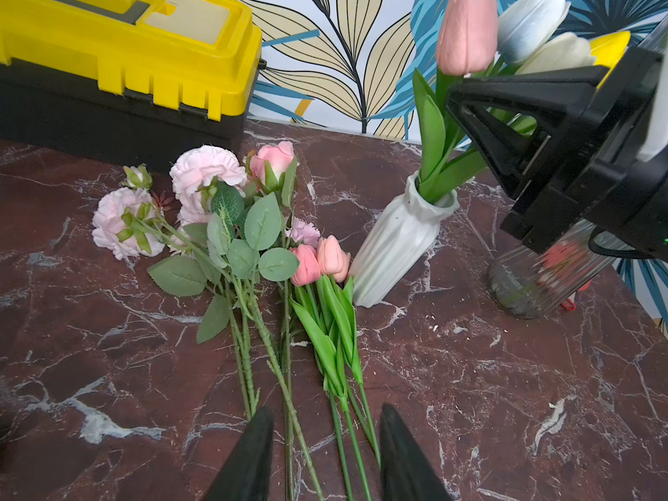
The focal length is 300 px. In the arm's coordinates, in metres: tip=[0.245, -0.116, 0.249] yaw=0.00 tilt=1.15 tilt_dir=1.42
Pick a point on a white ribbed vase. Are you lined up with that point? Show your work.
White ribbed vase: pixel (397, 245)
Spot straight below the gripper: (242, 464)
Gap right in the picture: about 0.113 m
Gap up in the picture: about 0.169 m
Picture right, in the arm's axes = (cos(yaw), sin(yaw)) = (cos(0.00), sin(0.00)) = (1.000, 0.000)
Picture up, in the arm's axes = (-sin(yaw), cos(yaw)) = (0.000, 1.000)
Move = gap right * picture right + gap up * picture up = 0.113 * (1.000, 0.000) + 0.169 * (0.000, 1.000) = (0.113, 0.169) m
Target = tip + move = (0.245, -0.116) + (0.113, 0.169) = (0.358, 0.053) m
Distance to move = sqrt(0.113^2 + 0.169^2) = 0.203 m
Lined up (within 0.02 m)? 0.203 >= 0.02, so no
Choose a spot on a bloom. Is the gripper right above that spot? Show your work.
Bloom: pixel (468, 29)
Spot straight below the gripper: (242, 464)
Gap right in the picture: about 0.066 m
Gap up in the picture: about 0.181 m
Picture right, in the arm's axes = (cos(yaw), sin(yaw)) = (cos(0.00), sin(0.00)) = (1.000, 0.000)
Picture up, in the arm's axes = (-sin(yaw), cos(yaw)) = (0.000, 1.000)
Move = gap right * picture right + gap up * picture up = 0.066 * (1.000, 0.000) + 0.181 * (0.000, 1.000) = (0.066, 0.181) m
Target = tip + move = (0.245, -0.116) + (0.066, 0.181) = (0.311, 0.065) m
Distance to move = sqrt(0.066^2 + 0.181^2) = 0.193 m
Lined up (within 0.02 m)? 0.193 >= 0.02, so no
